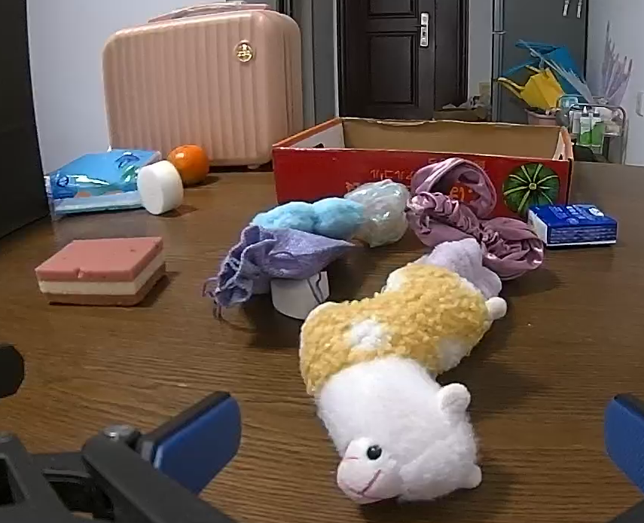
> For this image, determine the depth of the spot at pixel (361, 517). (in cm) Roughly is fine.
About 23 cm.
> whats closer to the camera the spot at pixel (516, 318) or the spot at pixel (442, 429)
The spot at pixel (442, 429).
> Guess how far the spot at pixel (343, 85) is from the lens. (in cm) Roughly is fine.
About 502 cm.
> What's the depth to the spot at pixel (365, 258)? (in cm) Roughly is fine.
About 49 cm.
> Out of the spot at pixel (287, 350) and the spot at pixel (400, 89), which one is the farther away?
The spot at pixel (400, 89).
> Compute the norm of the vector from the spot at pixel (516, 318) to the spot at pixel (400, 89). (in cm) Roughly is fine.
About 483 cm.
